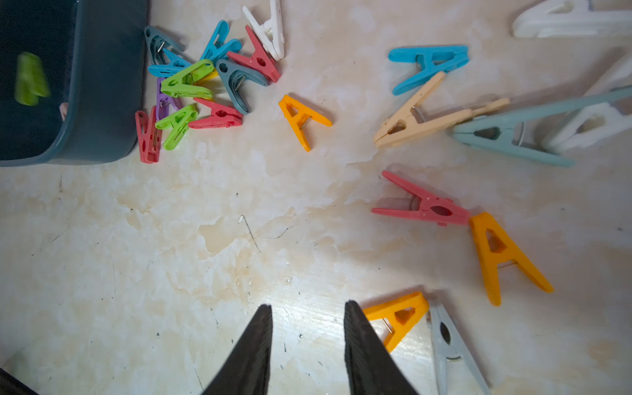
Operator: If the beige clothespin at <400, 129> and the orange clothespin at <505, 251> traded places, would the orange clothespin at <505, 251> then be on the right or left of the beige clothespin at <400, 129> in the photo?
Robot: left
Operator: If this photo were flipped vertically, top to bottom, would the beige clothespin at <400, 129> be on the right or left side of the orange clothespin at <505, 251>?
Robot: left
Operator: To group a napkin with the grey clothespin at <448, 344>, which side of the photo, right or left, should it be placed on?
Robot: right
